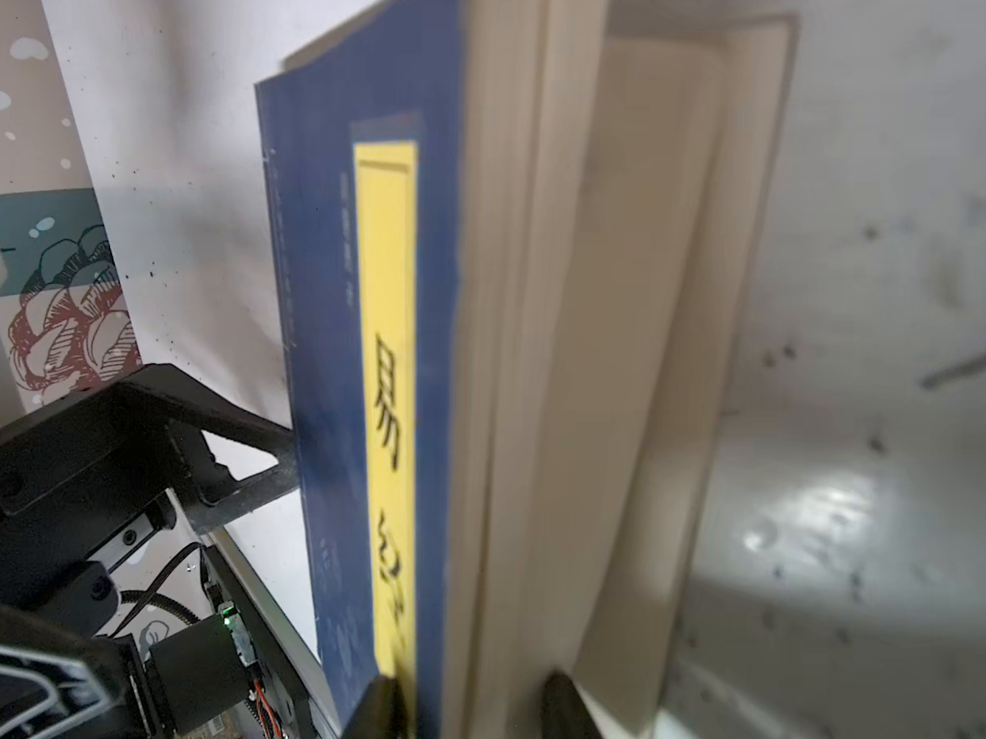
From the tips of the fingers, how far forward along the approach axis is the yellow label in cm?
1.0 cm.
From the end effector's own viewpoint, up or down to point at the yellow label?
Up.
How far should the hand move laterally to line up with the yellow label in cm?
Left: 0.9 cm.
